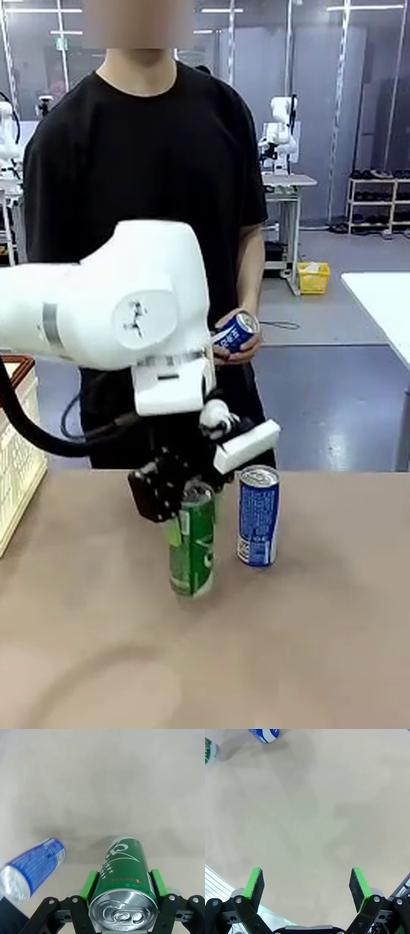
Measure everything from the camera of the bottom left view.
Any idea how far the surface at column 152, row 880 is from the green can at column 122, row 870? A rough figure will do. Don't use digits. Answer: Three centimetres.
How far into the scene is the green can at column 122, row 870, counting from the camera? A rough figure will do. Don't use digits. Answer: Twelve centimetres.
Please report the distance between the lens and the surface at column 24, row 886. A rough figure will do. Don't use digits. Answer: Fifteen centimetres.
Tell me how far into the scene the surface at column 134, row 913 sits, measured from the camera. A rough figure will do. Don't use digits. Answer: Ten centimetres.
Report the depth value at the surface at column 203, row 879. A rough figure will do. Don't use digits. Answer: Twenty-six centimetres.
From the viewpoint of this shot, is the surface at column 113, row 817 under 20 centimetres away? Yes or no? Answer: No.
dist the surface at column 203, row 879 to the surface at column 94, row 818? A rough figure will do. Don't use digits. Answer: Twenty-five centimetres.
